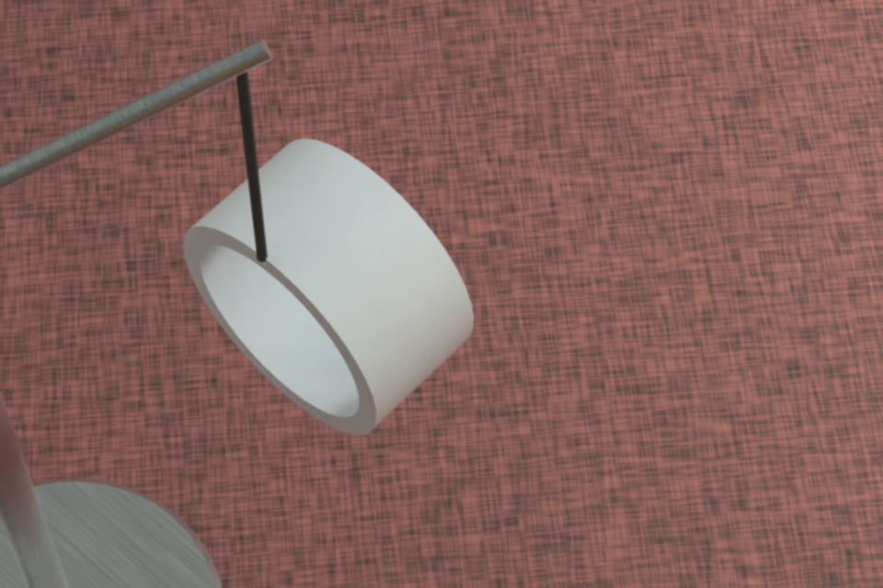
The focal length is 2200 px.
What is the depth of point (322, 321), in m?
0.708
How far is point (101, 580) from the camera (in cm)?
91.2
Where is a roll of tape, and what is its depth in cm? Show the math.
Pixel: (338, 278)
Opposite edges: (239, 186), (422, 381)
Size in the image = √((422 − 239)² + (381 − 186)²) = 267 px
Real size ≈ 9.0 cm
Depth = focal length × real size ÷ size in the image = 2200 × 9.0 ÷ 267 = 74.2 cm
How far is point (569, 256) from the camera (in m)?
1.010
